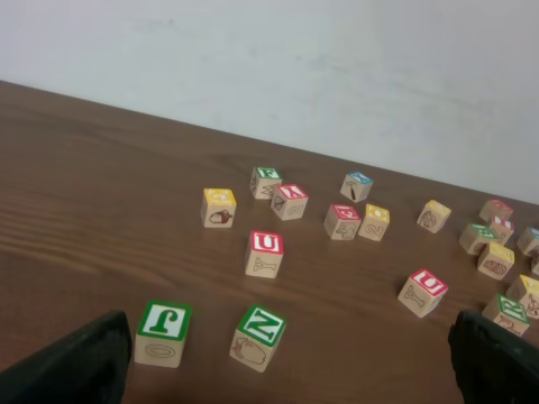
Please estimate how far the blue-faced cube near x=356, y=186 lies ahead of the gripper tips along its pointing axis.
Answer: 15.5 in
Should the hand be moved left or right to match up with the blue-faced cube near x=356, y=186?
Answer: right
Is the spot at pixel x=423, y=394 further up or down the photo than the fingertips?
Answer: down
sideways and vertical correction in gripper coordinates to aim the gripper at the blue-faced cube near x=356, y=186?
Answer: 3.7 in to the right, 5.1 in down
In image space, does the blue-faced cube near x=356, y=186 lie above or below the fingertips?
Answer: above
